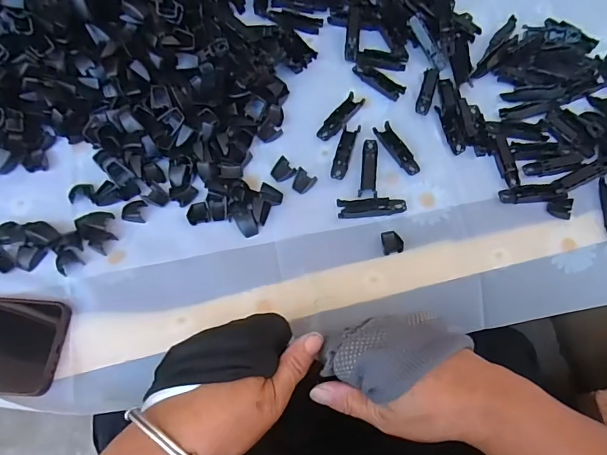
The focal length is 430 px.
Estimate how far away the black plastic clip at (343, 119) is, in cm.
45.1
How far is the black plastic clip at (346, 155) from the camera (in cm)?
43.4
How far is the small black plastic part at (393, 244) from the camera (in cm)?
40.2
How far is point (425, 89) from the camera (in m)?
0.463
